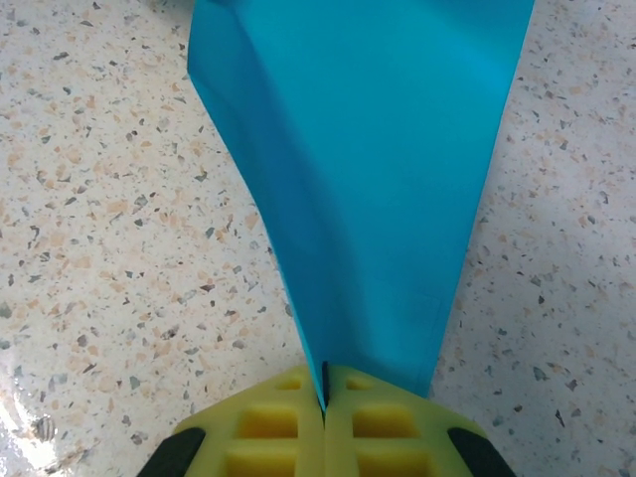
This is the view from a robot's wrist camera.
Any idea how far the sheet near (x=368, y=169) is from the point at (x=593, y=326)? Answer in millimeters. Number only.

82

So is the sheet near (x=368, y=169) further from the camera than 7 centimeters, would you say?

Yes.

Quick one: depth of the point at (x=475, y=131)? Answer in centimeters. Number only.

12.4

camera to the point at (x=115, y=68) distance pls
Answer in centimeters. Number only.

11.9

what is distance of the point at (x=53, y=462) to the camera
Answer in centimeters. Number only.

8.6

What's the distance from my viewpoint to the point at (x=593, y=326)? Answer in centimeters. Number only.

11.4

